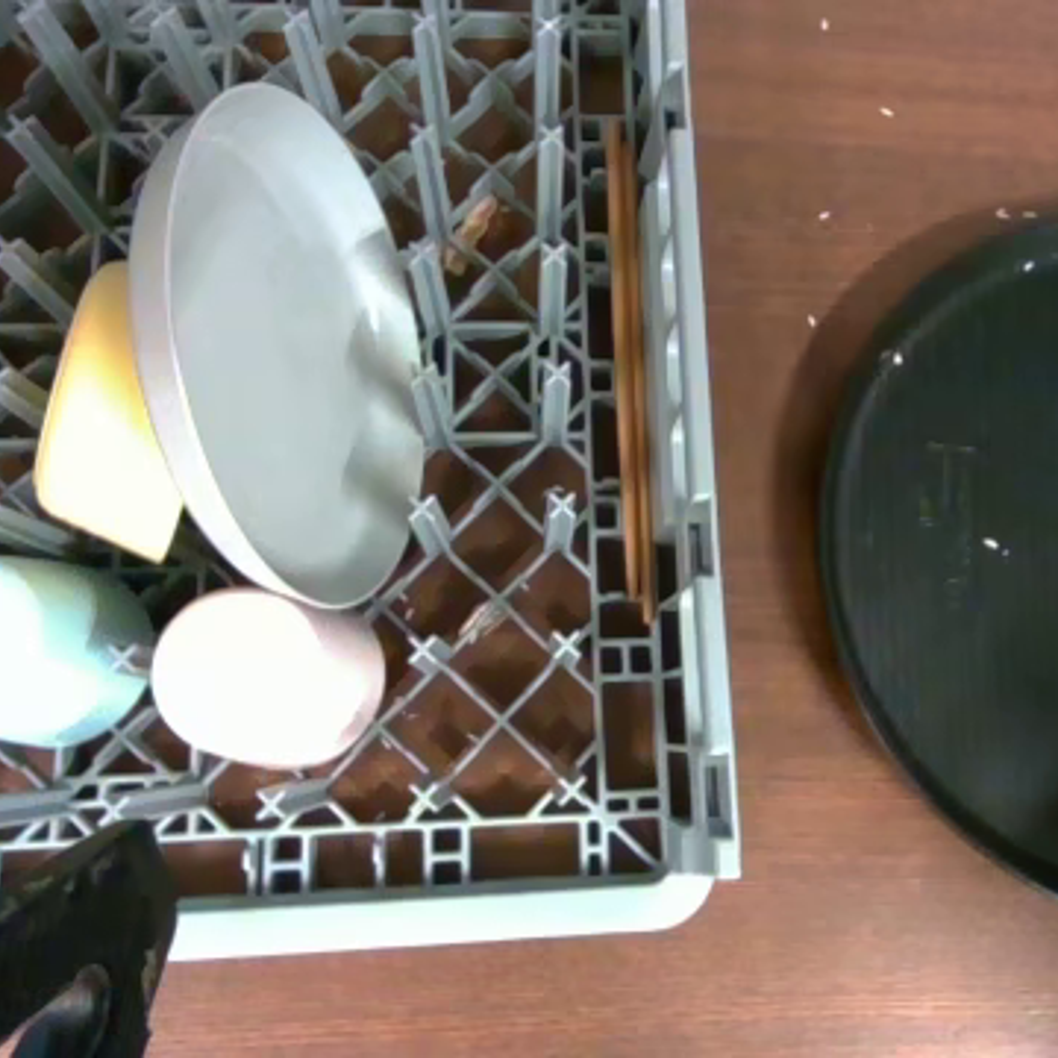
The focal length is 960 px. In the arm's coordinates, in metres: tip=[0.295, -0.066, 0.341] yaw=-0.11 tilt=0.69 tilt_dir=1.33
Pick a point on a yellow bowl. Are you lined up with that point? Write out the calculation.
Yellow bowl: pixel (98, 448)
Going straight down, the gripper lands at: (553, 780)
Offset right in the image ≈ -0.167 m
Offset up in the image ≈ 0.114 m
Image right, in the arm's axes = (cos(yaw), sin(yaw)) = (cos(-0.11), sin(-0.11)) = (0.994, -0.110)
Image up, in the arm's axes = (-sin(yaw), cos(yaw)) = (0.110, 0.994)
Move = offset right × image right + offset up × image up = -0.167 × (0.994, -0.110) + 0.114 × (0.110, 0.994) = (-0.153, 0.132) m
Target = tip + move = (0.295, -0.066) + (-0.153, 0.132) = (0.142, 0.066) m
Distance to move = √((-0.153)² + 0.132²) = 0.202 m
Lined up (within 0.02 m)? 0.202 ≥ 0.02, so no
